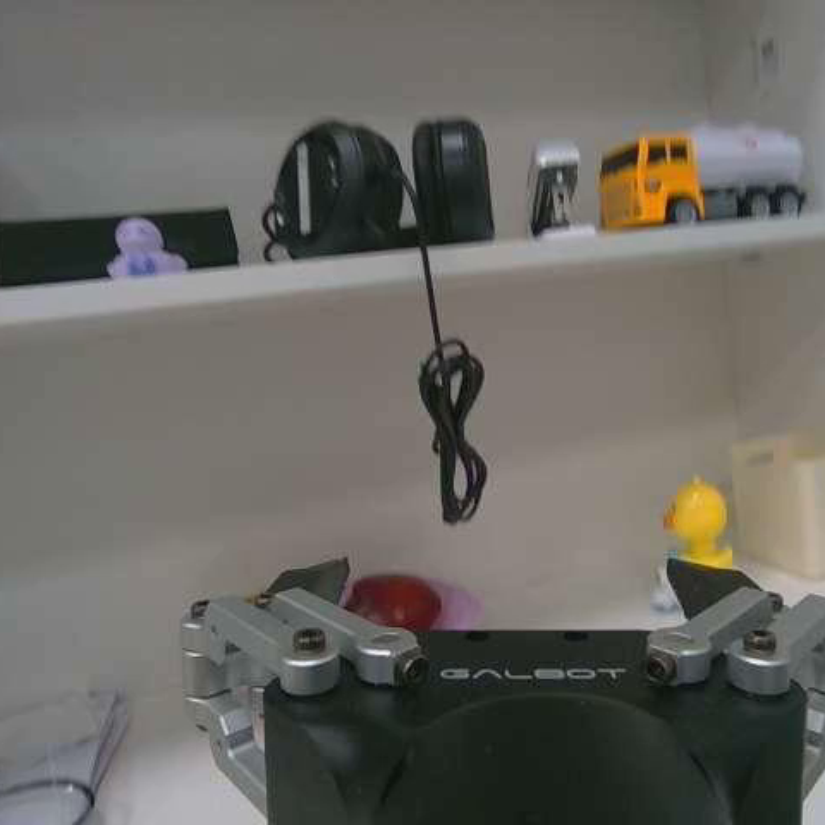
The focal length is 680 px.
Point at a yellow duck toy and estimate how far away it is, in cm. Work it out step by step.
Pixel: (696, 514)
Edge pixels: (666, 528), (726, 520)
Size in pixels = sqrt((726 - 666)^2 + (528 - 520)^2) = 61 px
True size: about 5.4 cm
Depth = focal length * true size / size in pixels = 680 * 5.4 / 61 = 60.2 cm
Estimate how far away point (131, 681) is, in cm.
60.3
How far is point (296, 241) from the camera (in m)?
0.453
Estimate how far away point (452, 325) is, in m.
0.685
